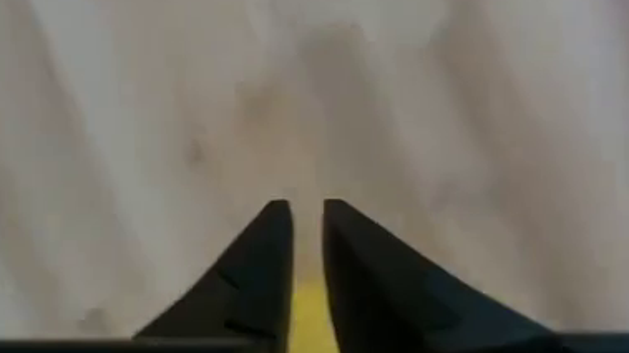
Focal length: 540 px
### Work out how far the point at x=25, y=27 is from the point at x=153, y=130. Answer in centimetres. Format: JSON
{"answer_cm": 7.8}

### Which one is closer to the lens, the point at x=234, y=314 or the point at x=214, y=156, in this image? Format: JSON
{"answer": "point at x=234, y=314"}

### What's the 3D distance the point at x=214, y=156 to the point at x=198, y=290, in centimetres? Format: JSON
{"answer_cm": 19.0}

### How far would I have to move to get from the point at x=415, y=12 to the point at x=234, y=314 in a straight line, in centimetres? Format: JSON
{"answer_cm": 21.7}

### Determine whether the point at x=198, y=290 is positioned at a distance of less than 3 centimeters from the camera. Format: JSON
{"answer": false}

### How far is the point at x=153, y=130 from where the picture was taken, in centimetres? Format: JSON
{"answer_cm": 25.0}

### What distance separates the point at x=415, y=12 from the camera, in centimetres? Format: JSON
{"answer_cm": 25.2}

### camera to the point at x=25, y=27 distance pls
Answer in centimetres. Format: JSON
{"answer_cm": 24.0}

